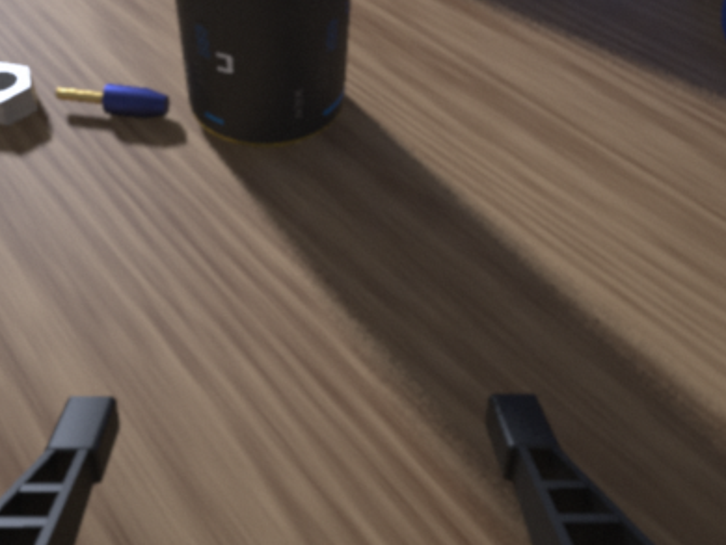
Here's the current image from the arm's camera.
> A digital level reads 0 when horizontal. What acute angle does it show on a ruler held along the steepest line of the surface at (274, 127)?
90°
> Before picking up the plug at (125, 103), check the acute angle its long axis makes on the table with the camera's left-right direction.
6°
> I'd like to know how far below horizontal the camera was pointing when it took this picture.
51°
